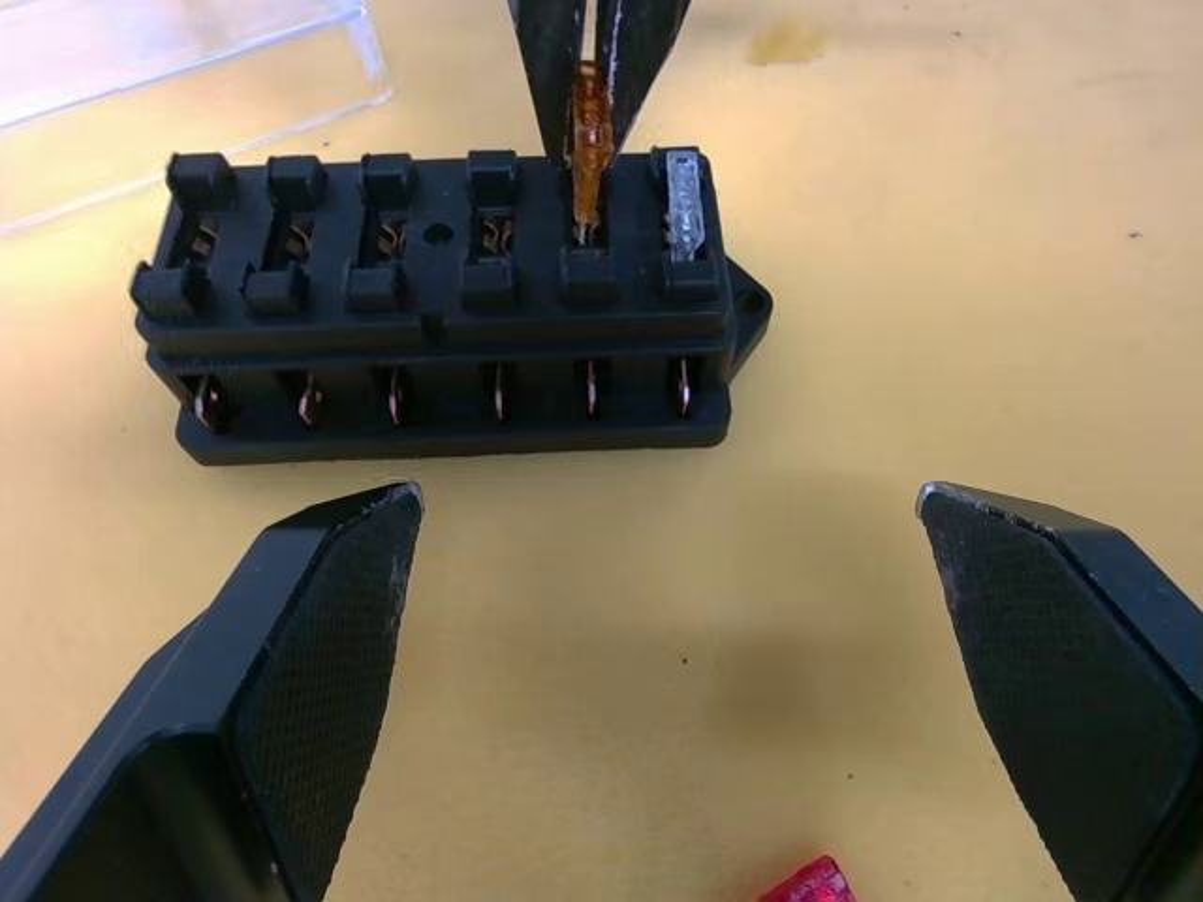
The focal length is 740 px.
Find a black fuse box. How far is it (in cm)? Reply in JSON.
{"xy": [386, 305], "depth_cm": 10.4}
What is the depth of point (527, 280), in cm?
10.8
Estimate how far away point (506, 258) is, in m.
0.112
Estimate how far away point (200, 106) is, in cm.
16.1
